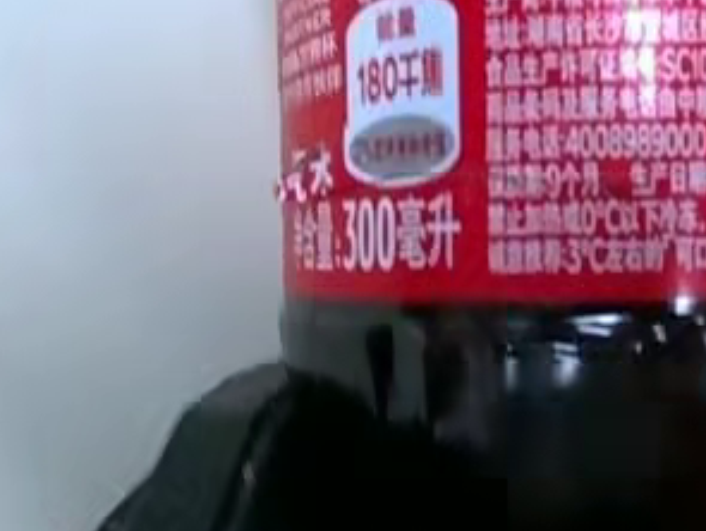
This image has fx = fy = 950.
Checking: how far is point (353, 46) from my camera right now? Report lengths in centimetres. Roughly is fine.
8
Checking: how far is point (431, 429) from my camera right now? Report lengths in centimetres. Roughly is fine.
7
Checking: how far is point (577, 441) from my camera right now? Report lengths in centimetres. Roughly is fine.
6
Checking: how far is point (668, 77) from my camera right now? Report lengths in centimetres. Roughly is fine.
6
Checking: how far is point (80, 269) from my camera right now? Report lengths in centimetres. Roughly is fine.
10
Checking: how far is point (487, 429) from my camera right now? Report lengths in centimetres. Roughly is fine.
7
